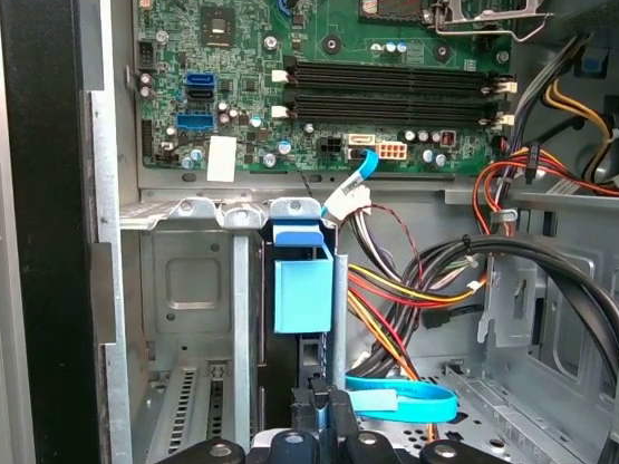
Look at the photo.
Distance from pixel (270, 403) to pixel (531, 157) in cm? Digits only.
22.0
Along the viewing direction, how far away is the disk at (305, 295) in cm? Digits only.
15.5
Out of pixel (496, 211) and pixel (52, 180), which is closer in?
pixel (52, 180)
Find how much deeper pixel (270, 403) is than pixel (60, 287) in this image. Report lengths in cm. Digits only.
3.8
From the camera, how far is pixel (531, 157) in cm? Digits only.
27.8
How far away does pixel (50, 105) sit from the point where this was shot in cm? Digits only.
11.8
